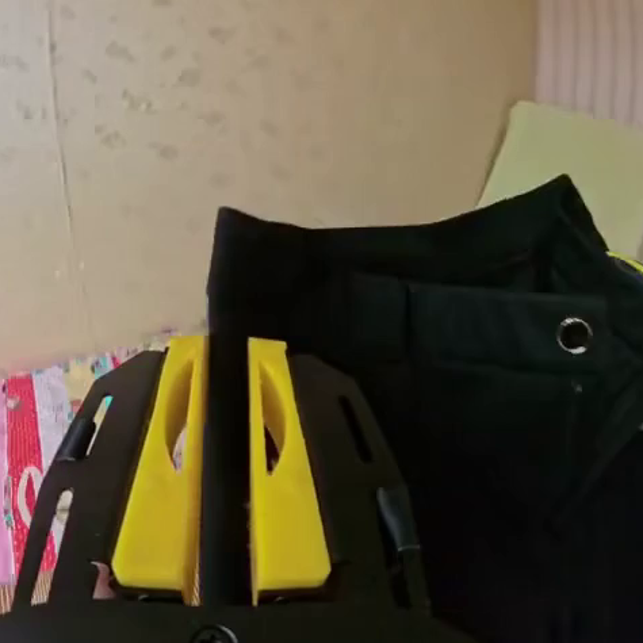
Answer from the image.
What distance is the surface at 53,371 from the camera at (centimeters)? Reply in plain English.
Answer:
Along the camera's viewing axis, the surface at 53,371 is 97.9 centimeters out.
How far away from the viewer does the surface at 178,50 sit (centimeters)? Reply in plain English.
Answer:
In camera coordinates, the surface at 178,50 has a depth of 85.0 centimeters.
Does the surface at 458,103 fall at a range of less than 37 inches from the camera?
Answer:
no
